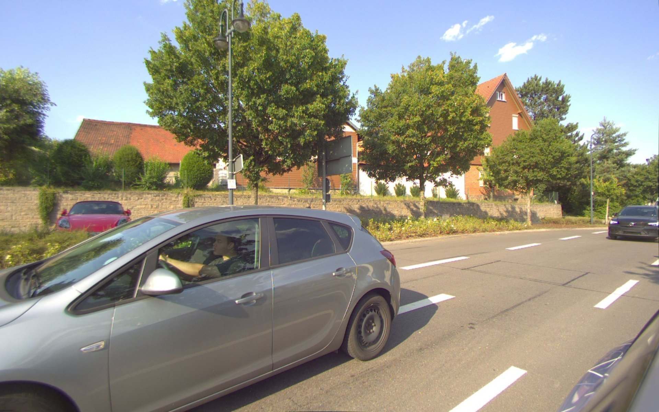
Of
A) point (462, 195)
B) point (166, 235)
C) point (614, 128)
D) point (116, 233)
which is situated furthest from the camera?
point (614, 128)

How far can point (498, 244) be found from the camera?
42.6 feet

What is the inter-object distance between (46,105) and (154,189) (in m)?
7.12

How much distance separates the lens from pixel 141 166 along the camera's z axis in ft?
67.7

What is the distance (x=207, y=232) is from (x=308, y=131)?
8702 mm

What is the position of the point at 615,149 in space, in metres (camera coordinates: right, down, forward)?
(34.10, -5.92, 40.06)

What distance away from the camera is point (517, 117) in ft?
119

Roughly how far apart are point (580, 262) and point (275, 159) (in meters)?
11.3

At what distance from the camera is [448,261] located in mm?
8931

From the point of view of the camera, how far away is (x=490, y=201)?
3060cm

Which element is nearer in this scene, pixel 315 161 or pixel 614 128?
pixel 315 161

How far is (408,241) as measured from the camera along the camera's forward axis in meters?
13.4

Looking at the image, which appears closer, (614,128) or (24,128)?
(24,128)

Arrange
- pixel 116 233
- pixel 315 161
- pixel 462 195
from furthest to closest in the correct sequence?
pixel 462 195 > pixel 315 161 > pixel 116 233

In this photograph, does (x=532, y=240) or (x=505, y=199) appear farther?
(x=505, y=199)

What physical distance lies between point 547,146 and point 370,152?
1151cm

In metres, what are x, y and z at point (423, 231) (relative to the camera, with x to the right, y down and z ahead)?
(4.35, 1.25, 15.03)

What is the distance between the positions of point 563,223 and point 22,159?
36003 mm

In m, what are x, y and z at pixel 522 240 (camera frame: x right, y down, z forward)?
(8.47, 1.58, 14.64)

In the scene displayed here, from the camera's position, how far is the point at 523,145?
21668mm

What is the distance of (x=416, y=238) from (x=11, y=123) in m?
19.4

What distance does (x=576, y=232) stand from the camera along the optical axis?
1870cm

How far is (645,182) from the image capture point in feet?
126
